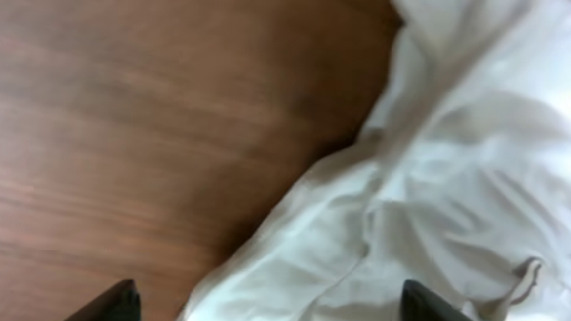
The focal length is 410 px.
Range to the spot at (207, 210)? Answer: Around 16.8 centimetres
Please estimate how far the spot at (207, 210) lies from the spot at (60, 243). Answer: Around 6.0 centimetres
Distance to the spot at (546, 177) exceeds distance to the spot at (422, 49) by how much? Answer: Around 3.7 centimetres
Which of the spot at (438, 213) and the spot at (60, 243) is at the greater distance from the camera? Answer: The spot at (438, 213)
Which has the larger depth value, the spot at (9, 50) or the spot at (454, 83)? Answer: The spot at (454, 83)
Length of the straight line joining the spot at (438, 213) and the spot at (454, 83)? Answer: Around 6.1 centimetres
